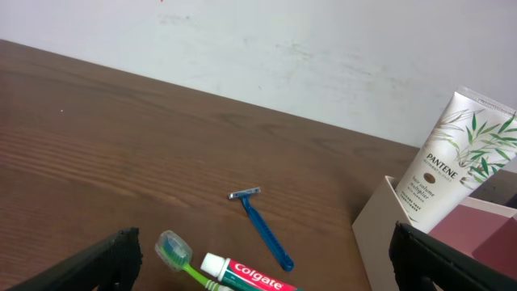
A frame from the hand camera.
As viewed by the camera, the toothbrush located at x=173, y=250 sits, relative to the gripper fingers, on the left.
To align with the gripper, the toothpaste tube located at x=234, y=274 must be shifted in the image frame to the right.
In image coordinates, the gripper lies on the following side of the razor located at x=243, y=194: right.
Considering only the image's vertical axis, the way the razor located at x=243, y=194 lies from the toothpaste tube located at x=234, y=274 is up.
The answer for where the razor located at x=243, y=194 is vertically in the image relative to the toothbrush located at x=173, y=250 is up.
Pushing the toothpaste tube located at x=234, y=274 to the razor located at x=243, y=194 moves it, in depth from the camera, farther
